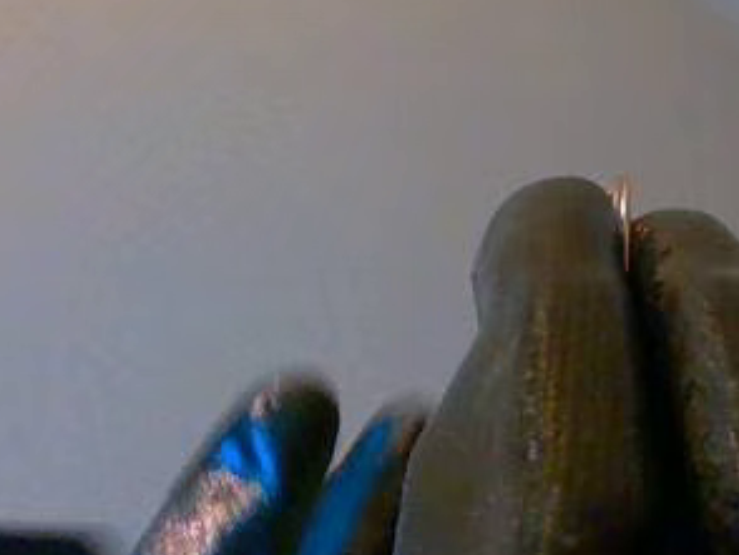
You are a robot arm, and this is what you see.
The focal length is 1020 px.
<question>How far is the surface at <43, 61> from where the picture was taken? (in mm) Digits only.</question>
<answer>620</answer>
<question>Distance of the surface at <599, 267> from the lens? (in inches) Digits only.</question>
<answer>3.0</answer>
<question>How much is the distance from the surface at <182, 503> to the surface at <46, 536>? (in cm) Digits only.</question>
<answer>8.2</answer>
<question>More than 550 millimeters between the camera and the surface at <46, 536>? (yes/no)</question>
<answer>No</answer>
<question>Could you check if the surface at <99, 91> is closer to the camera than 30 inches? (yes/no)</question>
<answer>Yes</answer>
